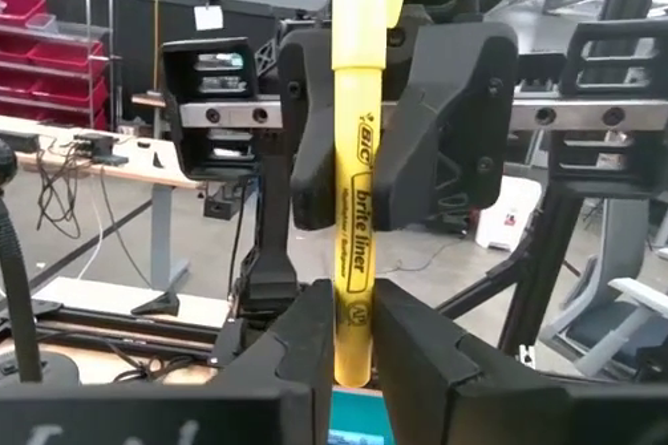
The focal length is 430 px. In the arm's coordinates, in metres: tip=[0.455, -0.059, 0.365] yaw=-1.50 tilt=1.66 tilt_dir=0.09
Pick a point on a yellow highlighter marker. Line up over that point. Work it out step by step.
Yellow highlighter marker: at (353, 183)
Spot straight below the gripper: (355, 302)
Gap right in the image ≈ -0.007 m
Gap up in the image ≈ -0.013 m, ignoring height (the point only appears above the landing spot because of the viewpoint)
Image right, in the arm's axes = (cos(yaw), sin(yaw)) = (cos(-1.50), sin(-1.50)) = (0.071, -0.997)
Image up, in the arm's axes = (-sin(yaw), cos(yaw)) = (0.997, 0.071)
Move = gap right * image right + gap up * image up = -0.007 * (0.071, -0.997) + (-0.013) * (0.997, 0.071) = (-0.013, 0.006) m
Target = tip + move = (0.455, -0.059) + (-0.013, 0.006) = (0.442, -0.053) m
Length of the move = sqrt((-0.013)^2 + 0.006^2) = 0.014 m
Already lined up (within 0.02 m)? 0.014 < 0.02, so yes
